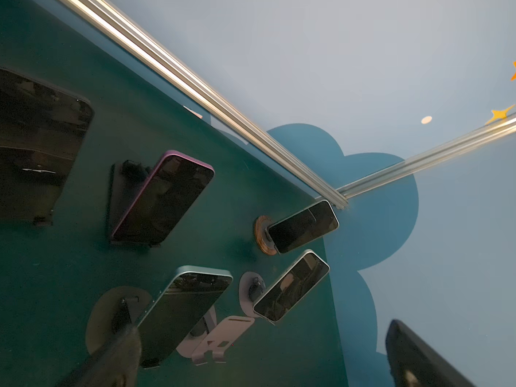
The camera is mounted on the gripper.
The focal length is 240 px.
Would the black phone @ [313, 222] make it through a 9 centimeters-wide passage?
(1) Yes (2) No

(1)

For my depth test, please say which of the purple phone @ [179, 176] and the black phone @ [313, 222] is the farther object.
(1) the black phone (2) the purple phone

(1)

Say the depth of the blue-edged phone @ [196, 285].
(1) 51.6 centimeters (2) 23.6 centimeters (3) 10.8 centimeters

(2)

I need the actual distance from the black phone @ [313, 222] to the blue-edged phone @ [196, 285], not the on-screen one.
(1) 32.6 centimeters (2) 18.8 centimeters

(1)

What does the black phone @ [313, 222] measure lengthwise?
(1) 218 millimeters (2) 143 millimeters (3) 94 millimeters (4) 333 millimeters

(2)

